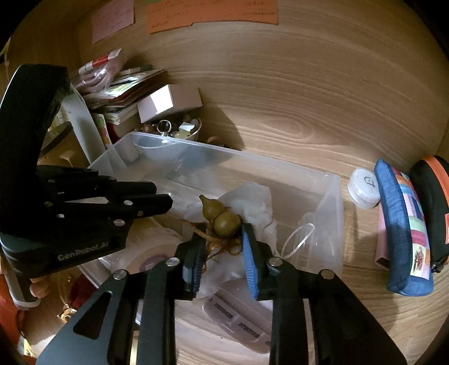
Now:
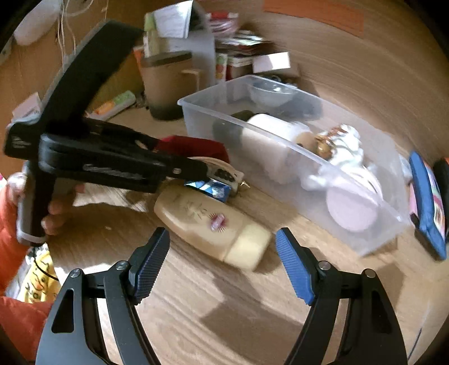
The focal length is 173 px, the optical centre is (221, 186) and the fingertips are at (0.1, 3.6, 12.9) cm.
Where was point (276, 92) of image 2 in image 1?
[166, 145]
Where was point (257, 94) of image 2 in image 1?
[146, 152]
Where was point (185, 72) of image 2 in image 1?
[61, 157]
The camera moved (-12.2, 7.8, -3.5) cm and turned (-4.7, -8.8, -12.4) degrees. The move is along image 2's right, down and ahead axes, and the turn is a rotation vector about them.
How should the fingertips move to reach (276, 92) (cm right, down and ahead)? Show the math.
Match in image 1: (166, 145)
Lens distortion: too large to triangulate
Estimated depth ≈ 24.5 cm
Right of the camera ≈ 9.1 cm
Down from the camera ≈ -15.5 cm
From the fingertips = (right, down, depth) - fingertips = (9.1, -15.5, 24.5) - (0.1, 3.6, 12.9) = (9.0, -19.1, 11.6) cm
Is that point where the fingertips would close? no
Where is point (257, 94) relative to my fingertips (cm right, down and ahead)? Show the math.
Match in image 1: (146, 152)
Lens distortion: too large to triangulate
Estimated depth ≈ 27.2 cm
Right of the camera ≈ 6.4 cm
Down from the camera ≈ -16.3 cm
From the fingertips = (right, down, depth) - fingertips = (6.4, -16.3, 27.2) - (0.1, 3.6, 12.9) = (6.3, -19.9, 14.3) cm
Is that point where the fingertips would close? no
